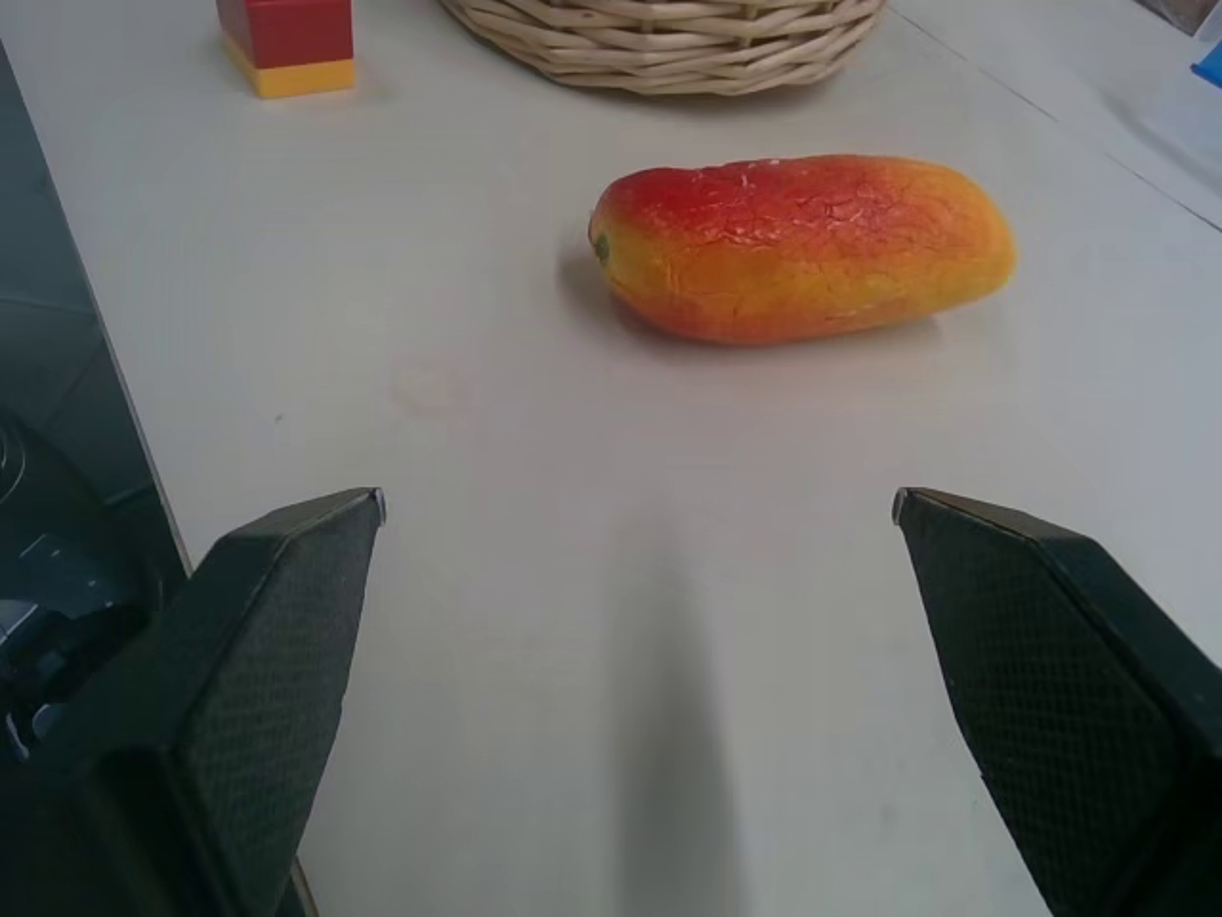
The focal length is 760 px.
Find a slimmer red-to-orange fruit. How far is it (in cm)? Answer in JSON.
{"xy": [770, 249], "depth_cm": 17.7}
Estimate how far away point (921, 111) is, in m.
0.322
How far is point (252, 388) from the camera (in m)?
0.176
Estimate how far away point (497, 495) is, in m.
0.170
